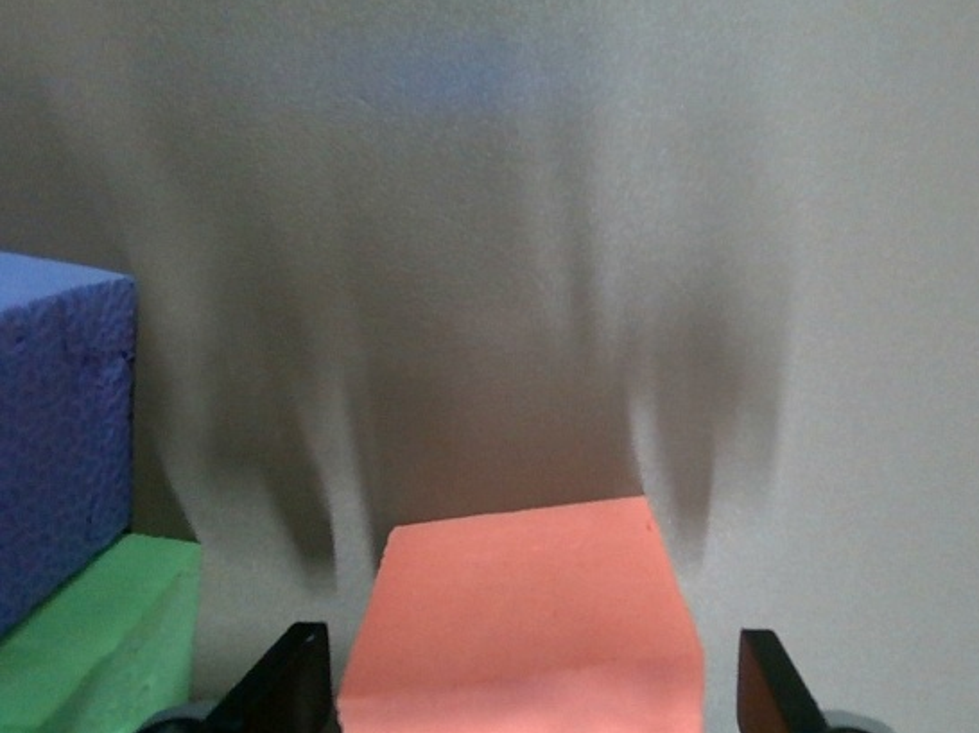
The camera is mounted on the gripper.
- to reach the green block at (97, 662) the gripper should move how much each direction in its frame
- 3.0 inches left, 0.8 inches up and 1.6 inches back
